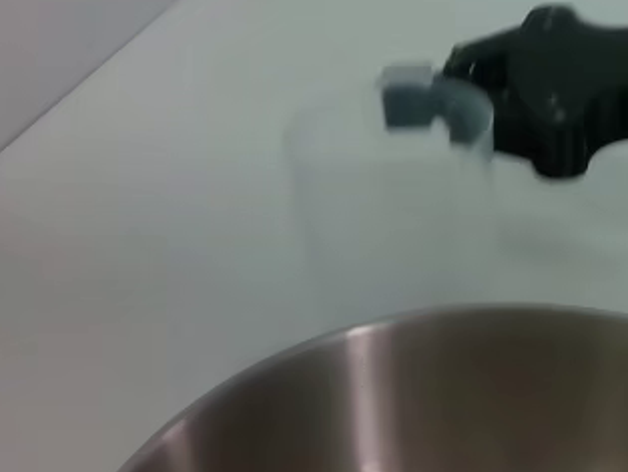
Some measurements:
Prompt: How far into the scene is the point at (606, 199), counting from the camera?
Response: Roughly 55.3 centimetres.

Prompt: is the point at (69, 398) further away than 28 centimetres from cam
Response: yes

Prompt: Is the separation between the point at (478, 462) and the camera under 15 centimetres?
Response: no

Prompt: please estimate depth for the point at (249, 302)
Response: It's about 50.7 centimetres away.

Prompt: Tell me the distance between the point at (478, 462) and the point at (69, 398).
Response: The distance is about 17.1 centimetres.

